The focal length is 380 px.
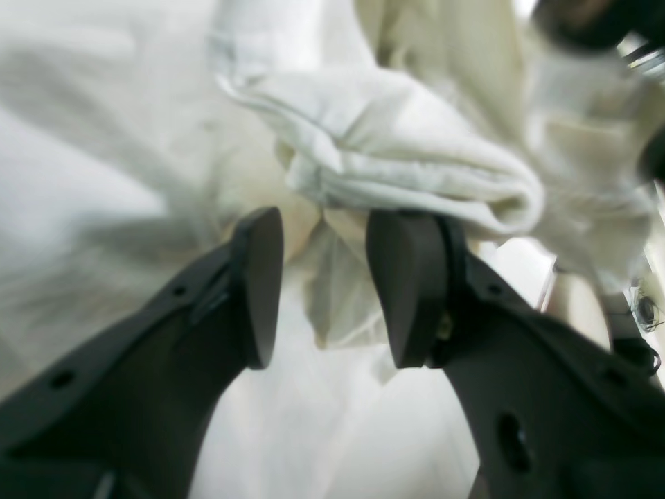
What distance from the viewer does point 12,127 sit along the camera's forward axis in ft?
0.393

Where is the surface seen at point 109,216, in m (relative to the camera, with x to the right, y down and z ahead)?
(-0.076, -0.011, 0.130)

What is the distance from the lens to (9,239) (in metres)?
0.116

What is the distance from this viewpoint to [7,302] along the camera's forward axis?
117mm

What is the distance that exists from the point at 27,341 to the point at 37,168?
0.055 m

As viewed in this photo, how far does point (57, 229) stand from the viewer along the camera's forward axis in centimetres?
12.3

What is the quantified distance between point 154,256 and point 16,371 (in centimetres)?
5.2

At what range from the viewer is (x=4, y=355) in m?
0.115

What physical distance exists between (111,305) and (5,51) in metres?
0.085

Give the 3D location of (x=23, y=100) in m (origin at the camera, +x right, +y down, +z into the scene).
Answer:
(-0.098, -0.047, 0.121)

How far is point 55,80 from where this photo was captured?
12.4 centimetres

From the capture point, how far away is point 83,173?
13.0cm

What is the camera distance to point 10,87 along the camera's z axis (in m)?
0.119

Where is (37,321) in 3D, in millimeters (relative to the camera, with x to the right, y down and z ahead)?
(-94, 23, 122)

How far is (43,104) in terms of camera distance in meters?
0.124
